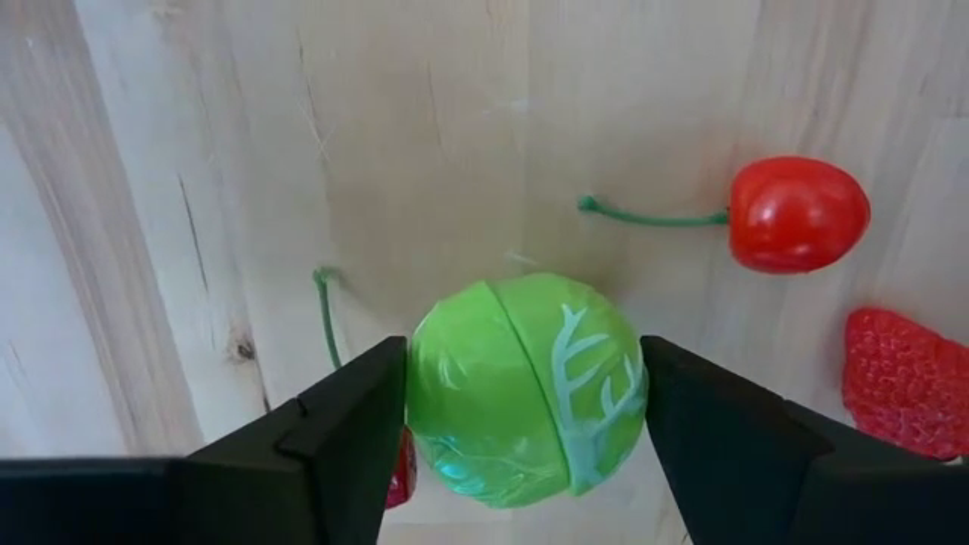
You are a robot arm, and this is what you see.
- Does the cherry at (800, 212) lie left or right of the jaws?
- Right, no doubt.
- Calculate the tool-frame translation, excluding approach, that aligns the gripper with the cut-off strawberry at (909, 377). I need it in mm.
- Adjust 84 mm to the right and 3 mm down.
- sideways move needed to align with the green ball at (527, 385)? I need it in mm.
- That's 3 mm to the left.
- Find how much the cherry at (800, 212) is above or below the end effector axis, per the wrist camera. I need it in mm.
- About 35 mm up.
